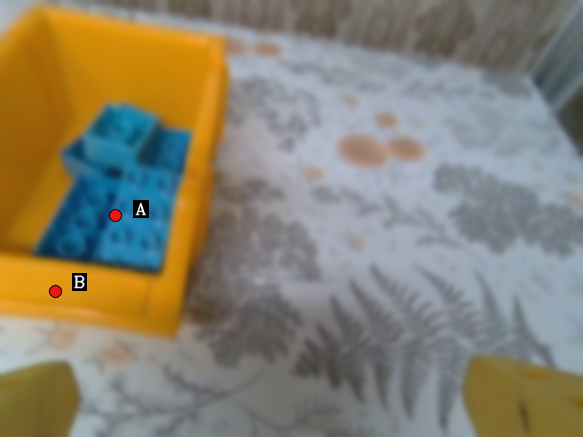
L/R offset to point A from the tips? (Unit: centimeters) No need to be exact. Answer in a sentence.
It's 8 cm left.
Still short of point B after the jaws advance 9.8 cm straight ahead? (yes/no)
no
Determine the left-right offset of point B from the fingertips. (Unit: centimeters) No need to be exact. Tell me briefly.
9 cm left to line up with point B.
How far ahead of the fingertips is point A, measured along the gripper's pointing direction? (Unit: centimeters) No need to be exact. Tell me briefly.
Still 12 cm.
